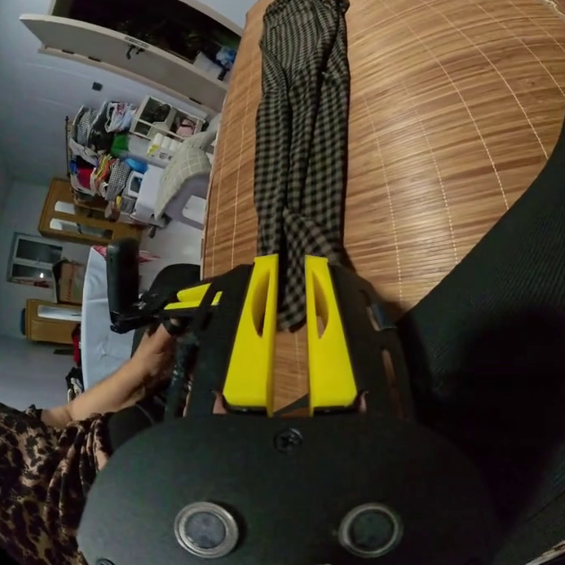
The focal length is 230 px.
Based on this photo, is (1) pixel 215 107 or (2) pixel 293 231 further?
(1) pixel 215 107

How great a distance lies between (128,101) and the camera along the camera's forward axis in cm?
173.0

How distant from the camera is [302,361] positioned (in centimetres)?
30.2

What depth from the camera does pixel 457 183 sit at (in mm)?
176

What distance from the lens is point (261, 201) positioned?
352mm

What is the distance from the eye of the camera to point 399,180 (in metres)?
0.221

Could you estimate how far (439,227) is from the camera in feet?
0.628

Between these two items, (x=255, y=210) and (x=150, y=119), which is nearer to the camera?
(x=255, y=210)

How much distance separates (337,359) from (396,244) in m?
0.196

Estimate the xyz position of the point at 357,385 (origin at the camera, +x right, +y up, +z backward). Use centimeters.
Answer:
(2.3, -3.2, -6.4)

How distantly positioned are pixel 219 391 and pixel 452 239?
0.231 m

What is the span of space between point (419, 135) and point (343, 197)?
0.404 feet

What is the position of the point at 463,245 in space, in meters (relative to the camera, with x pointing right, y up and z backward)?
(0.173, 0.033, -0.175)

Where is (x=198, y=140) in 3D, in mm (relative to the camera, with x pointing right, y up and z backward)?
(-433, 707, -976)

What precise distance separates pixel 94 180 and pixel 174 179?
195.8cm

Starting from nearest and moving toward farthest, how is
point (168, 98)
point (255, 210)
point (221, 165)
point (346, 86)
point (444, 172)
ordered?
1. point (444, 172)
2. point (346, 86)
3. point (255, 210)
4. point (221, 165)
5. point (168, 98)

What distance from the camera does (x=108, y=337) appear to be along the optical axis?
98.0cm

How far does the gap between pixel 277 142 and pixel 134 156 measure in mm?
2641

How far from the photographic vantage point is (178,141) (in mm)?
2107

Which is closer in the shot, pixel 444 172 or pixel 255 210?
pixel 444 172

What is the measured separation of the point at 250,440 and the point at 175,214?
122.1 centimetres

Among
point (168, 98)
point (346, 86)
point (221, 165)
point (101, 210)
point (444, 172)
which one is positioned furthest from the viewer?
point (101, 210)

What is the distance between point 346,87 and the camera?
26.3 cm
